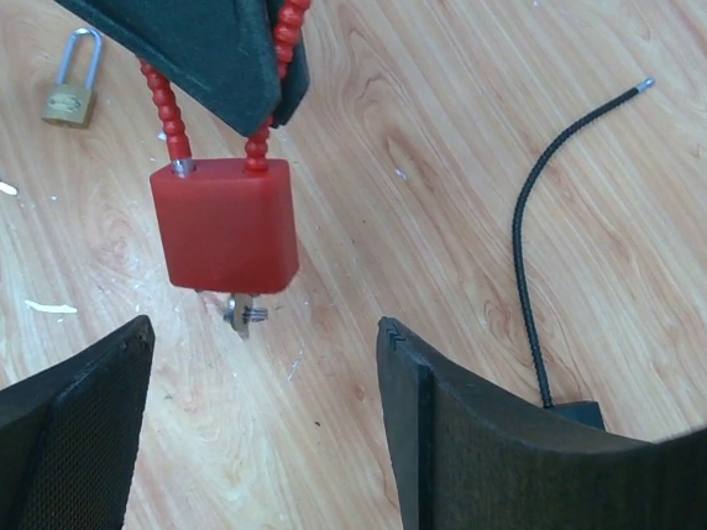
What is the true 3D distance from the spot at pixel (x=220, y=344) to the spot at pixel (x=283, y=408)?
2.2 in
Of the spot at pixel (x=591, y=126) and the spot at pixel (x=119, y=515), which has the smaller depth?
the spot at pixel (x=119, y=515)
how far is it the spot at pixel (x=252, y=521) to the spot at pixel (x=113, y=239)
7.7 in
How far into the scene is the spot at pixel (x=252, y=521), counting from the camera?
12.0 in
How far off is the spot at pixel (x=220, y=344) from whoever took this picture?
12.8 in
Guess how far the spot at pixel (x=113, y=239) is from the lens.
13.0 in
